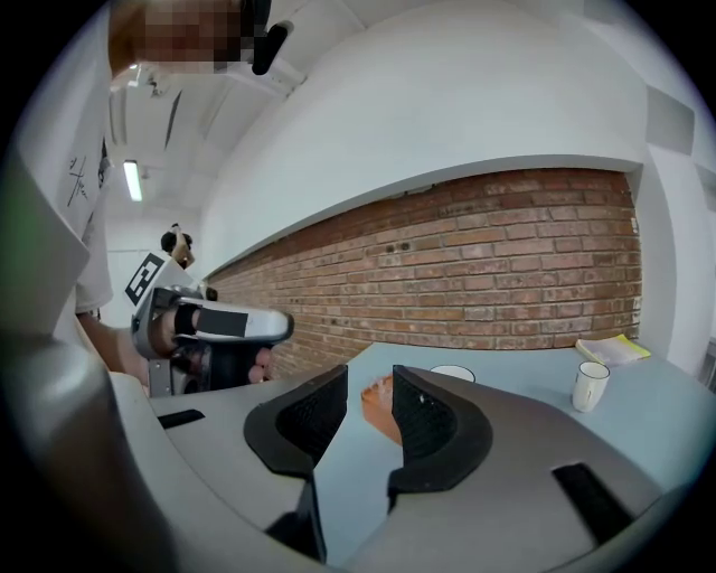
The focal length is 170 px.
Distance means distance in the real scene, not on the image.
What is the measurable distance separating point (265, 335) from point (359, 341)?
790 mm

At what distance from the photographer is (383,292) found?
2.537ft

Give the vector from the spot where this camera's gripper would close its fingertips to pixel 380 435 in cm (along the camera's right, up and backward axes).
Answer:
(4.0, -25.5, -17.5)

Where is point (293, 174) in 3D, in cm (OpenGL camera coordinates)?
(-42.6, 67.3, -86.0)

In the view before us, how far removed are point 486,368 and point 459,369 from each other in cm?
33.5

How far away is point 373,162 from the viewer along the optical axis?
1.941ft

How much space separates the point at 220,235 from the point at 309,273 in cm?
177.1

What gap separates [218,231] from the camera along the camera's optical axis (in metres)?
1.829

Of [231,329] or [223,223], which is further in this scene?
[223,223]

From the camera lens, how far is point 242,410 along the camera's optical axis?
0.168ft

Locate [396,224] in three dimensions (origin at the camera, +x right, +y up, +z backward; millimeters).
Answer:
(138, 272, -709)

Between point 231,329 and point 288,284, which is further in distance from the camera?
point 288,284

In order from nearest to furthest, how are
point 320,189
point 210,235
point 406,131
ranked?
point 406,131 < point 320,189 < point 210,235

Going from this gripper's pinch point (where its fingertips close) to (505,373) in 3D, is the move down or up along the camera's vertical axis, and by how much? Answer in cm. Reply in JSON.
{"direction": "down", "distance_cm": 21.0}

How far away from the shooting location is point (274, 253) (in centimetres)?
124.5

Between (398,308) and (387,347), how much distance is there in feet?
0.612

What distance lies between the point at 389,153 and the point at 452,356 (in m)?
0.809

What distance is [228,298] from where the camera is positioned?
210.0 centimetres

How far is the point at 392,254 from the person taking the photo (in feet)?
2.406

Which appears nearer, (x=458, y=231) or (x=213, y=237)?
(x=458, y=231)

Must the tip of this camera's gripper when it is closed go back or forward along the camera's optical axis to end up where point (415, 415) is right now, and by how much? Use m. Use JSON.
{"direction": "back", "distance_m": 0.028}

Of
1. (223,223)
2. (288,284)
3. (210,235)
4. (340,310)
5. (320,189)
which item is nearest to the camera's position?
(320,189)

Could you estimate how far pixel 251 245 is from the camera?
1212 millimetres

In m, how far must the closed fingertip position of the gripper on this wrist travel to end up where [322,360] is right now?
1.072

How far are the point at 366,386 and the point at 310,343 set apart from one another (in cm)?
73.5

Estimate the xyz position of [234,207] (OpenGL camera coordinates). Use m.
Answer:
(-1.393, 0.843, -1.447)

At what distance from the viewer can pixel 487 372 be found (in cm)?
42.6
